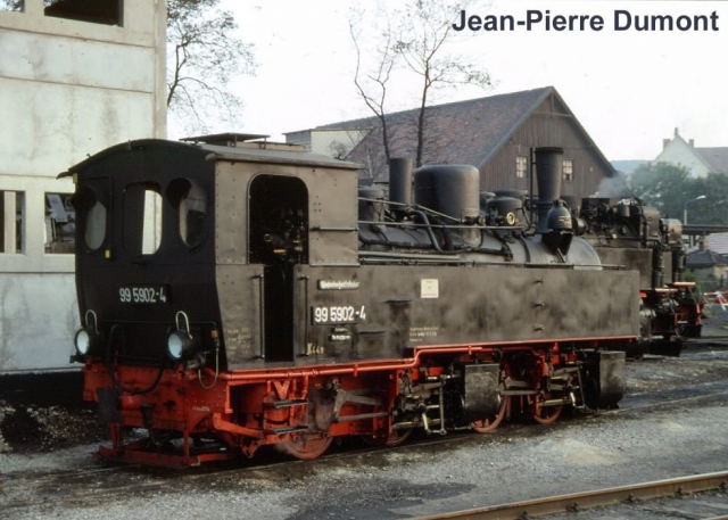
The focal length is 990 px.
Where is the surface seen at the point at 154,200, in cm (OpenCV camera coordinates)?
(-200, -56, 945)

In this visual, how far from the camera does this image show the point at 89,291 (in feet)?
32.8

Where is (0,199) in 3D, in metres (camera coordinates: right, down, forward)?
(-4.41, -0.73, 12.02)

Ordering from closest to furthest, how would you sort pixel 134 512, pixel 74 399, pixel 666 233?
pixel 134 512 → pixel 74 399 → pixel 666 233

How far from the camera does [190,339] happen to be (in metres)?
8.74

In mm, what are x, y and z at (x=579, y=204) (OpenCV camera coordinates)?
(4208, -1088, 19328)

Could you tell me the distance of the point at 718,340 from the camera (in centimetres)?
2583

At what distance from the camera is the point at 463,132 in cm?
4100

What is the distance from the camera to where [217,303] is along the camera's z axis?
340 inches

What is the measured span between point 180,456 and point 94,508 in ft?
4.08

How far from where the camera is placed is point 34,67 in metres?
12.3

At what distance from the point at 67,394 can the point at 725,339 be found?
19409 mm

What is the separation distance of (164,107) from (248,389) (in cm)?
563

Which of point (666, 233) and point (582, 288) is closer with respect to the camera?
point (582, 288)

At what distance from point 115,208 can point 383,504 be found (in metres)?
3.91

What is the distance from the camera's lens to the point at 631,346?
1811cm

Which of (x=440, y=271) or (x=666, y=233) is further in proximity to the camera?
(x=666, y=233)

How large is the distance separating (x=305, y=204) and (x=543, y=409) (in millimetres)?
5096

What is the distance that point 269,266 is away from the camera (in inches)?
367

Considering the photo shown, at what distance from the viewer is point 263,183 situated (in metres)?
9.50

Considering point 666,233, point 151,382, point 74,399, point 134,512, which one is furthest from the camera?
point 666,233

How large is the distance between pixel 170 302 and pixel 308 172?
1.76 metres

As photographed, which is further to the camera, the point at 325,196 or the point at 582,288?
the point at 582,288
